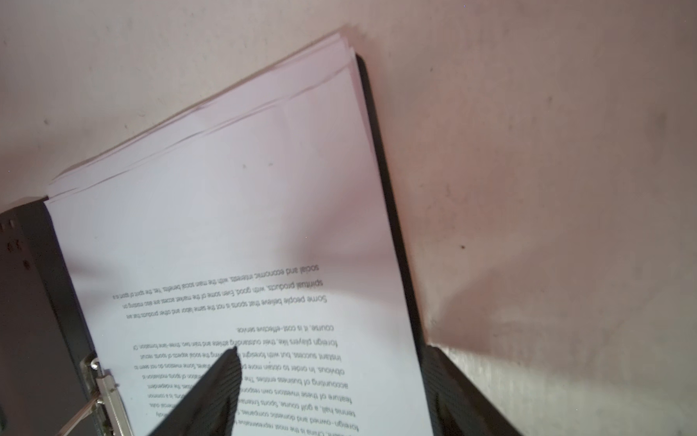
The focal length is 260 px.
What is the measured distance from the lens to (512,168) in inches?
3.48

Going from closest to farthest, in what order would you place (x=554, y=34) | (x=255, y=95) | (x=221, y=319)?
(x=554, y=34) → (x=255, y=95) → (x=221, y=319)

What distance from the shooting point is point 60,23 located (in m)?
0.13

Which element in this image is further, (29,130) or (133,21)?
(29,130)

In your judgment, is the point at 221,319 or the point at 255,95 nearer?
the point at 255,95

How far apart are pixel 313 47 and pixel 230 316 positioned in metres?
0.12

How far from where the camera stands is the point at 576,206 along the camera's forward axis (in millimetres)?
86

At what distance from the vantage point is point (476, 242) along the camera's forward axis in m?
0.10

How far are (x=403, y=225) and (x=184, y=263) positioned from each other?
0.12 metres

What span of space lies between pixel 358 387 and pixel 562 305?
0.278ft

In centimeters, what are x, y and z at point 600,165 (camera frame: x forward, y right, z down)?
(8.2, 7.3, -1.4)

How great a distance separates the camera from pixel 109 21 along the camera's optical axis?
0.12 meters

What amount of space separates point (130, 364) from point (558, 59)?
26.4 centimetres

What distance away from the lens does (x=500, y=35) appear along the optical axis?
8.2 cm

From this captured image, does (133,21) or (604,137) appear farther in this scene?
(133,21)

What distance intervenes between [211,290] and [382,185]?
0.10 metres

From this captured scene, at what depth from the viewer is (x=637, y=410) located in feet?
0.30

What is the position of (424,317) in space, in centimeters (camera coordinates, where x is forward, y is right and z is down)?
(10.6, 2.9, 3.7)

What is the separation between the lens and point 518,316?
0.10 m

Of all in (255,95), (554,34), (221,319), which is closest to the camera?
(554,34)

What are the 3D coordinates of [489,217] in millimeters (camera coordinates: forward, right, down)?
(93, 47, 0)

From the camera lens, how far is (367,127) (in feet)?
0.32

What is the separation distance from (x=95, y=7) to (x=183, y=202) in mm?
103
